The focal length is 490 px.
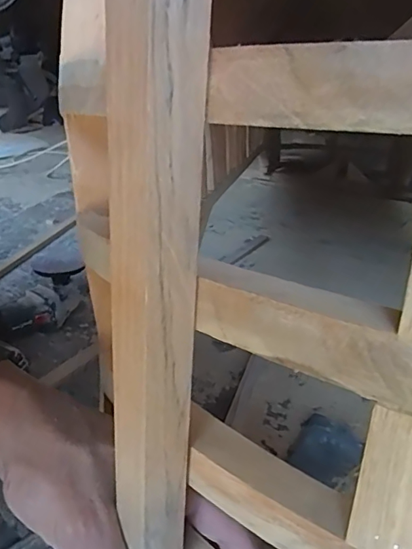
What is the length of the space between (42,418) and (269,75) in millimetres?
184

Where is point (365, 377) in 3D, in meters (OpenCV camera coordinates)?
(0.048, 0.031, 0.148)

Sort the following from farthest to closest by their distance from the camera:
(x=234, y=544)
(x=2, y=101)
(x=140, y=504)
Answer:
(x=2, y=101)
(x=234, y=544)
(x=140, y=504)

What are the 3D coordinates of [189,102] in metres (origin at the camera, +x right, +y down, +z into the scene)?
(-0.005, -0.053, 0.151)

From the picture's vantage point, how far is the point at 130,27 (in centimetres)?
13.9

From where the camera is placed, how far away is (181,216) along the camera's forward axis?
0.535 feet

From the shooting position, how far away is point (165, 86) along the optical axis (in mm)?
144

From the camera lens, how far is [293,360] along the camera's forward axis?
0.532ft

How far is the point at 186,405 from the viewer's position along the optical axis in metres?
0.198

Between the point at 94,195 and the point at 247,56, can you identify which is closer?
the point at 247,56

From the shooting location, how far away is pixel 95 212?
0.264m

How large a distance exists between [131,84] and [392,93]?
72 millimetres

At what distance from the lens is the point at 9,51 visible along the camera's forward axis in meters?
2.352

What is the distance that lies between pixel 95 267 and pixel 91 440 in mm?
84

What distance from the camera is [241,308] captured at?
170 millimetres

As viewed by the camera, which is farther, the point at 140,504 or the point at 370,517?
the point at 140,504

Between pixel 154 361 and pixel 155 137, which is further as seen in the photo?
pixel 154 361

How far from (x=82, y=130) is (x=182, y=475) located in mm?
176

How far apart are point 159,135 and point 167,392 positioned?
96 millimetres

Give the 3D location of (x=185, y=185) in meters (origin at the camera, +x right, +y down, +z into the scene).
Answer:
(-0.007, -0.029, 0.160)

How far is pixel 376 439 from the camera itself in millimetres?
152

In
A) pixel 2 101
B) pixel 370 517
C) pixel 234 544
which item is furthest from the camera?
pixel 2 101
